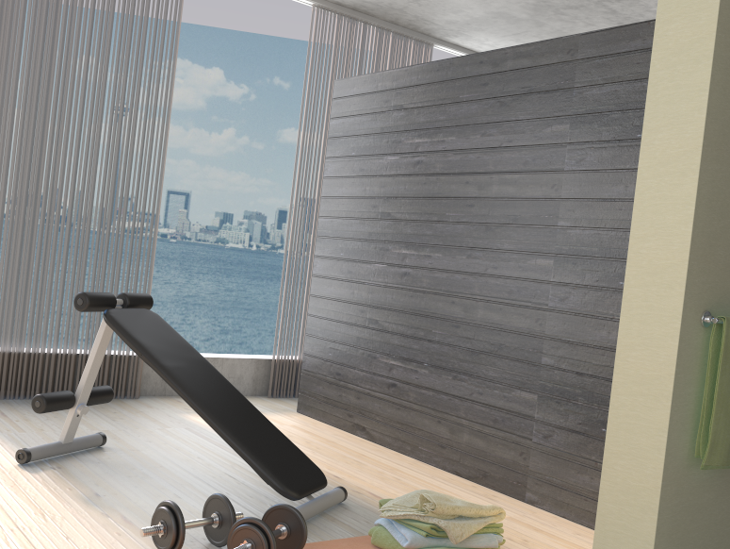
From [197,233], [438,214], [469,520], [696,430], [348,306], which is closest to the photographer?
[696,430]

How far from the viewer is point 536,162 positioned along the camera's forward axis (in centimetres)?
391

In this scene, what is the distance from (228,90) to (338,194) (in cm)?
3011

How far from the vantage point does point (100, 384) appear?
16.7 ft

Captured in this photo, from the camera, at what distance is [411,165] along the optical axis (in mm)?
4657

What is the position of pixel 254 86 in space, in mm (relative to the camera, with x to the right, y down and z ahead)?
(-4477, -7644, 34119)

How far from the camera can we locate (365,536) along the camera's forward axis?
307cm

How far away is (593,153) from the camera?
11.9 feet

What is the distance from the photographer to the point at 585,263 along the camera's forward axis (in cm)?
363

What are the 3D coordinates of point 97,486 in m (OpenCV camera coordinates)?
(-1.06, 0.84, 3.33)

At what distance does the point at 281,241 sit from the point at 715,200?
32.4 m

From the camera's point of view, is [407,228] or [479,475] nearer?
[479,475]

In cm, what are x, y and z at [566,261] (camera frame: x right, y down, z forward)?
(90, -6, 371)

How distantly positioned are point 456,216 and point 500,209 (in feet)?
1.03

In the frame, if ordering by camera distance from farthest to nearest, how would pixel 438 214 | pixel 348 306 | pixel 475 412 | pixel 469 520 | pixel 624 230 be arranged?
pixel 348 306 → pixel 438 214 → pixel 475 412 → pixel 624 230 → pixel 469 520

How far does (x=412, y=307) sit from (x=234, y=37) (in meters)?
31.5

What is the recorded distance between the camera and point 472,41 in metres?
6.34

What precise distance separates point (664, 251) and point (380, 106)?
2.88 m

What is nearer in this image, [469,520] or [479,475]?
[469,520]

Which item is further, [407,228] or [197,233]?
[197,233]

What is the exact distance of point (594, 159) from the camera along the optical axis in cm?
364

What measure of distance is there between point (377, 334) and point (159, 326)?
1485 millimetres

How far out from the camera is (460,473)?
4.14 meters
